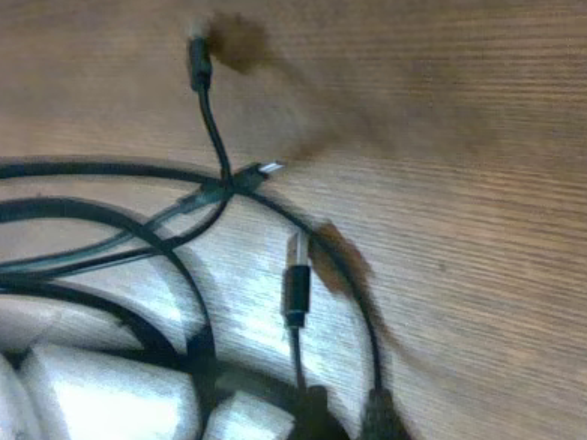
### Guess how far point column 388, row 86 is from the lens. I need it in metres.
0.161

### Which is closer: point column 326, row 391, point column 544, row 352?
point column 544, row 352

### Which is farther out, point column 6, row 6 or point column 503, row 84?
point column 6, row 6

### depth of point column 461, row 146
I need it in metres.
0.148

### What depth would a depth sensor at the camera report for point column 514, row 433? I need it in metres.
0.148

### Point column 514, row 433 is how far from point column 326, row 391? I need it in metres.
0.074

